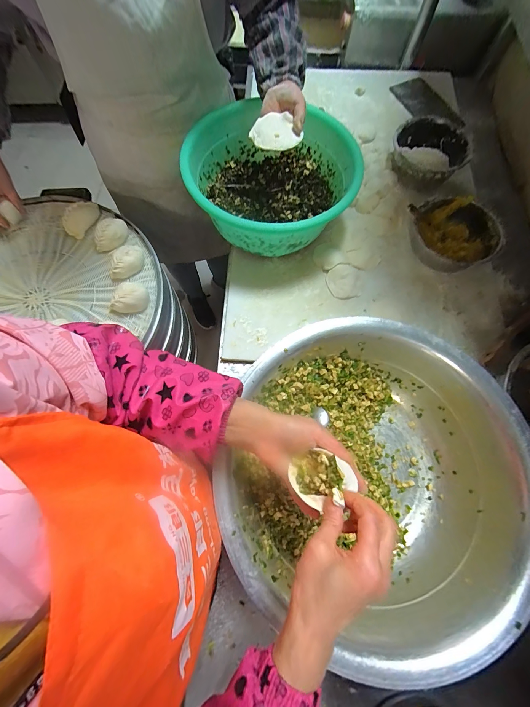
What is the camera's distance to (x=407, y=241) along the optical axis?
684mm

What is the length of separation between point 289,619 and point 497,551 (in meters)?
0.367

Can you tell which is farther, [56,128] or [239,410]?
[56,128]

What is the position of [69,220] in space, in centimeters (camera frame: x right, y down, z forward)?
(-45.2, -30.8, 64.9)

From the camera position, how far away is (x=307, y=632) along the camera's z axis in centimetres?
23.4

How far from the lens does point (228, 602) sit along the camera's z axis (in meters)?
0.474

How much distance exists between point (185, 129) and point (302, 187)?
28.8 centimetres

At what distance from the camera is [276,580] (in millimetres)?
389

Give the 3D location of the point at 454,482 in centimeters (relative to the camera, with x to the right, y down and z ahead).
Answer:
(34.1, 23.4, 50.5)

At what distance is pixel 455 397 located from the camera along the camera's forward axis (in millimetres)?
496

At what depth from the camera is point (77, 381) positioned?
246 mm

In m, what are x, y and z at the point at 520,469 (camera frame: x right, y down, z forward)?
(0.387, 0.176, 0.424)

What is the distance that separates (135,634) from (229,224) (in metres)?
0.584

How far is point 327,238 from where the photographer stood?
2.249 ft

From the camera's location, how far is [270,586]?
0.374 m

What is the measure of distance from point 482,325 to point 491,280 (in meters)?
0.133

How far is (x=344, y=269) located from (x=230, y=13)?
1.745 feet

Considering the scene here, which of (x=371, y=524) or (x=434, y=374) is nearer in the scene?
(x=371, y=524)

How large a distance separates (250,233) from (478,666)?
72.5 centimetres

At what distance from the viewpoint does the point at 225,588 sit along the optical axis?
1.578 ft

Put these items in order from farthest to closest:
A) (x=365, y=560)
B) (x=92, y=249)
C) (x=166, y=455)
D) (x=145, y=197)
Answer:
1. (x=145, y=197)
2. (x=92, y=249)
3. (x=166, y=455)
4. (x=365, y=560)

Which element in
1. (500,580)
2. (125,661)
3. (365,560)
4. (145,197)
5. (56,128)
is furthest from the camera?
(56,128)
